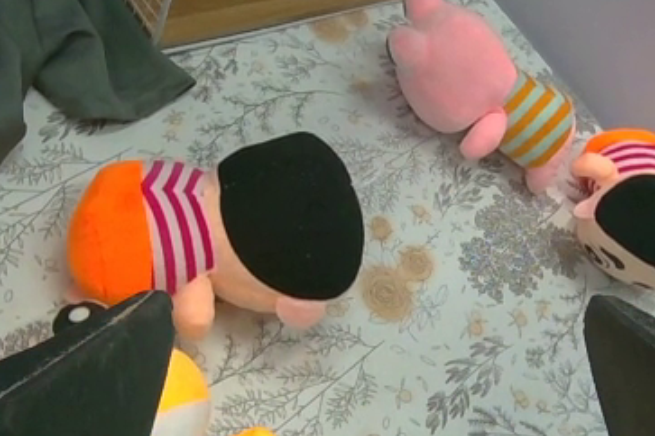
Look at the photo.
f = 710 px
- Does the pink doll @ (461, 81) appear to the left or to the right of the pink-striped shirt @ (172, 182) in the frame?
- right
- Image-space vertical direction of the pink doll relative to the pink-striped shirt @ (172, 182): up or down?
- up
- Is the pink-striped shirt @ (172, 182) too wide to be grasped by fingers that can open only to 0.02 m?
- yep
